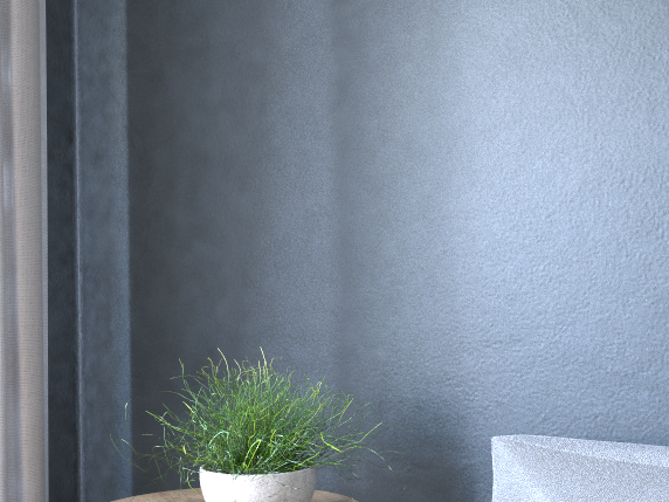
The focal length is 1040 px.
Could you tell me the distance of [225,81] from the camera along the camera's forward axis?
2682mm

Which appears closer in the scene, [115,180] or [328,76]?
[328,76]

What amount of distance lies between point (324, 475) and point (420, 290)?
517 mm

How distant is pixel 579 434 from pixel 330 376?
25.1 inches

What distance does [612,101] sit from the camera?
2106 millimetres

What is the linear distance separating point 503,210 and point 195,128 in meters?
0.90

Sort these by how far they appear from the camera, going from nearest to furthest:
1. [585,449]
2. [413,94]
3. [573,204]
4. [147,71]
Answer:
1. [585,449]
2. [573,204]
3. [413,94]
4. [147,71]

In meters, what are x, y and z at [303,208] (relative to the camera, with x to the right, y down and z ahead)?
(-0.07, -0.10, 2.54)

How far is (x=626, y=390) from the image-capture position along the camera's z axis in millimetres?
2067

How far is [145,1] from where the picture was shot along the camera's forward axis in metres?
2.84

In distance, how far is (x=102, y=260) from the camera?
2910 millimetres

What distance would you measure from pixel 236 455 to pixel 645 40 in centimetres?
117

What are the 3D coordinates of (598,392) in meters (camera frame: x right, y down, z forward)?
(0.55, 0.29, 2.10)

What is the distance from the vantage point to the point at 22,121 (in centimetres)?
256

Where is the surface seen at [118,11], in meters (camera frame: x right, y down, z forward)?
(-0.57, -0.64, 2.89)

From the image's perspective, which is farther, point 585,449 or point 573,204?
point 573,204

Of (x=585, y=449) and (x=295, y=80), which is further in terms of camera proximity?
(x=295, y=80)

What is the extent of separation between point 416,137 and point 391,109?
0.10 metres

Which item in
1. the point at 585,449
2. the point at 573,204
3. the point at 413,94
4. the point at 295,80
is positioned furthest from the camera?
the point at 295,80

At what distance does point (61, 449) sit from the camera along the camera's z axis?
114 inches

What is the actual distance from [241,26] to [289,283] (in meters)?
0.66

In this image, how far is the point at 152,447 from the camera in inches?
110

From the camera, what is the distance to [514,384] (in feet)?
7.25
